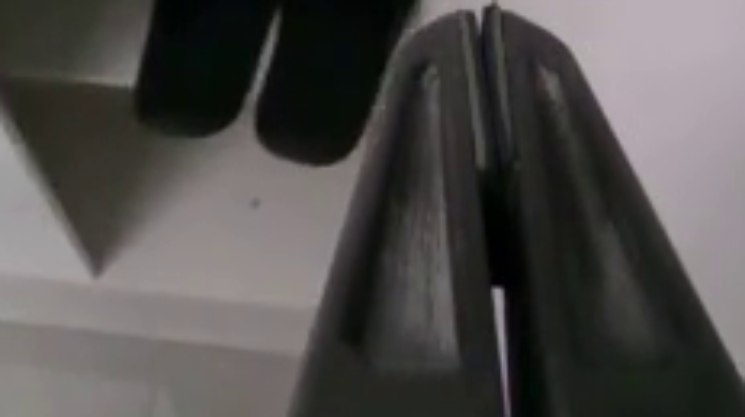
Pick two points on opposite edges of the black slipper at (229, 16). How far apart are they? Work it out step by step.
True size ≈ 8.4 cm
Opposite edges: (156, 6), (270, 22)
Size in pixels = √((270 - 156)² + (22 - 6)²) = 115 px
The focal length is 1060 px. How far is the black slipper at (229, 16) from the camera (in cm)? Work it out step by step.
Distance = focal length × true size / size in pixels = 1060 × 8.4 / 115 = 77.4 cm
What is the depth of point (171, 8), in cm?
77.5
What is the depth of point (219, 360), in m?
1.083
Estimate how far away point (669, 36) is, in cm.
33.6
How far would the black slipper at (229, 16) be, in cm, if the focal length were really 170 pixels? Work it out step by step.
Distance = focal length × true size / size in pixels = 170 × 8.4 / 115 = 12.4 cm
